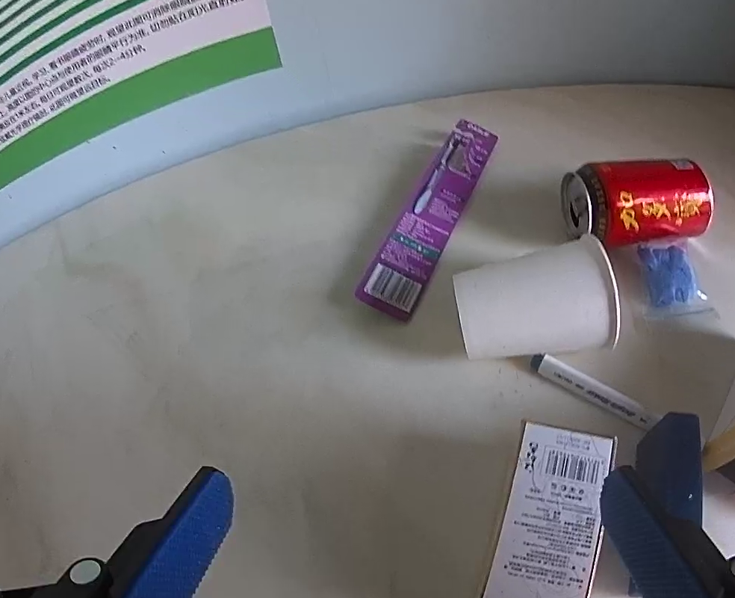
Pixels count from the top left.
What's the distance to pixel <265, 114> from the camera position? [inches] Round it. ~19 inches
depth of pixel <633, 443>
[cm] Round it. ~22 centimeters
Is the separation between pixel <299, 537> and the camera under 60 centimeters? yes
